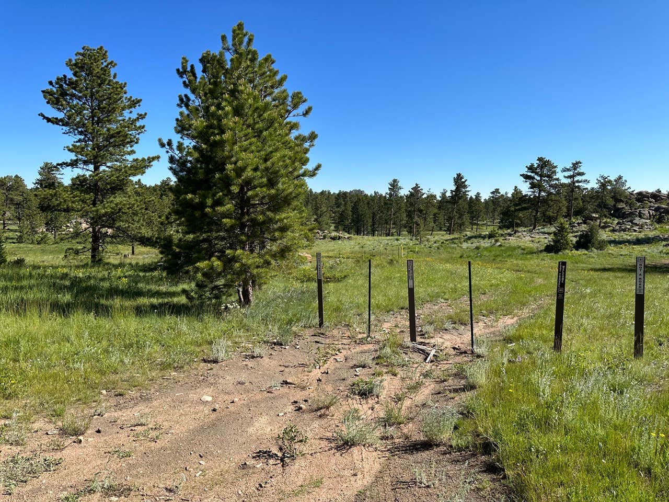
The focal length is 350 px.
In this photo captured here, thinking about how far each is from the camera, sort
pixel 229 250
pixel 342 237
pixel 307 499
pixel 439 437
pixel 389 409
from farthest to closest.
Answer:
pixel 342 237 > pixel 229 250 > pixel 389 409 > pixel 439 437 > pixel 307 499

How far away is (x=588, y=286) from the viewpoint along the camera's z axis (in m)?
17.5

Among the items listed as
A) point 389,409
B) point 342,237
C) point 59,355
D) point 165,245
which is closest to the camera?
point 389,409

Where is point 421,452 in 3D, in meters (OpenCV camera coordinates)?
(0.97, 2.23, 3.83)

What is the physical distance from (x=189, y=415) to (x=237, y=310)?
5.17m

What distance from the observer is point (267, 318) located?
9.46m

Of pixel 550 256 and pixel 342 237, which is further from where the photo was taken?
pixel 342 237

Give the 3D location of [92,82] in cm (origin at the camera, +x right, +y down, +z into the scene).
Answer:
(-1469, -1019, 2092)

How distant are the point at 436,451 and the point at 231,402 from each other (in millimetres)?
2989

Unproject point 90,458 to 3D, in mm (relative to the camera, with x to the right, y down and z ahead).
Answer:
(-2579, 2197, 3650)

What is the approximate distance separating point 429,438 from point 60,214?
29.9 m

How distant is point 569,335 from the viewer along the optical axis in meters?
8.07

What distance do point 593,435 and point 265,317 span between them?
24.9 ft

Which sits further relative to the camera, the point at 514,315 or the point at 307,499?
the point at 514,315

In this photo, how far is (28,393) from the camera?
15.6ft

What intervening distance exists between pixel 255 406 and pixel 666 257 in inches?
1808

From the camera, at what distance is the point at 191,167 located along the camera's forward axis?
1017 centimetres

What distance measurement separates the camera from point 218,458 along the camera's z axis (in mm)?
3795

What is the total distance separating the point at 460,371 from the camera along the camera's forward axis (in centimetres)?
631

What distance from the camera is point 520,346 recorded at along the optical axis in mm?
7340

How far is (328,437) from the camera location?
166 inches

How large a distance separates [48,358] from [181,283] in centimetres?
896

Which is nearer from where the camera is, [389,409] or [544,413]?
[544,413]
